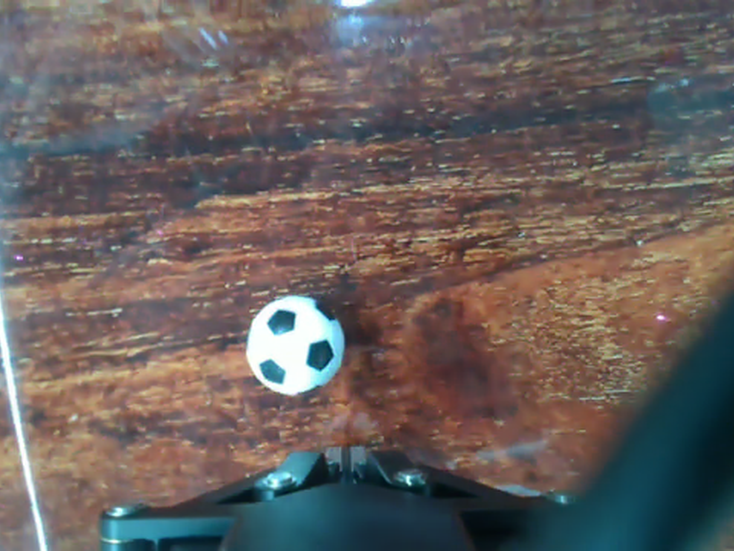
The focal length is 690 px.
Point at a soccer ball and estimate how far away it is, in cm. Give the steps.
Position in the image: (297, 343)
Opposite edges: (260, 311), (328, 380)
Size in the image = √((328 − 260)² + (380 − 311)²) = 97 px
Physical size ≈ 3.4 cm
Distance = focal length × physical size ÷ size in the image = 690 × 3.4 ÷ 97 = 24.2 cm
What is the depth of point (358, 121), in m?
0.269
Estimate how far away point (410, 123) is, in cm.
26.9
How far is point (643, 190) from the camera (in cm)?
26.9
